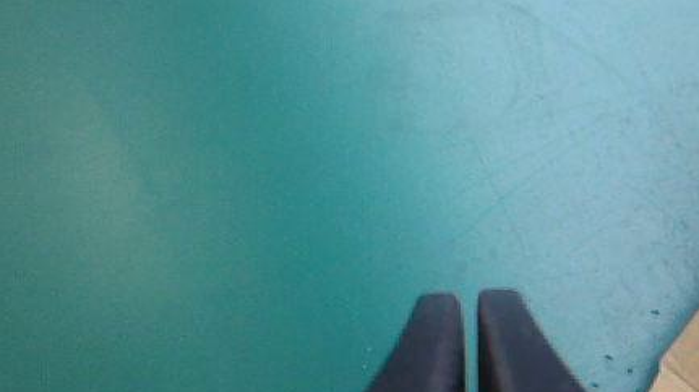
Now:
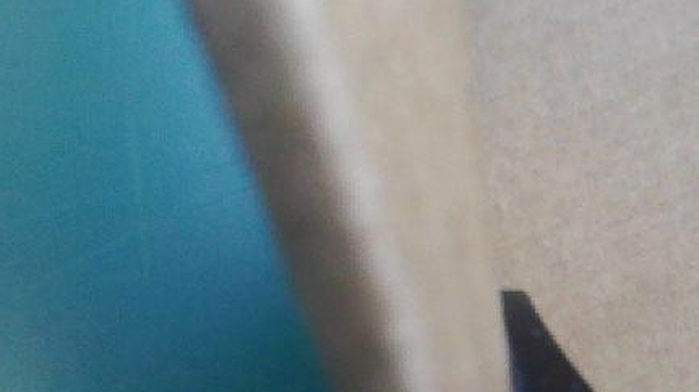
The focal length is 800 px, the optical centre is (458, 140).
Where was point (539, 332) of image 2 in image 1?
on the gripper
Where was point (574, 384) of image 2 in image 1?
on the gripper
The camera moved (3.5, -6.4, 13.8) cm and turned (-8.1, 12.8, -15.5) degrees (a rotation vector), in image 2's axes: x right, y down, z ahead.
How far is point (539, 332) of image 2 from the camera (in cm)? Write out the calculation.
Same point in image 1: it moves with the camera, so can't triangulate
Estimated depth ≈ 10.1 cm
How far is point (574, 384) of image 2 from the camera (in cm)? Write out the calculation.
Same point in image 1: it moves with the camera, so can't triangulate
Estimated depth ≈ 8.9 cm
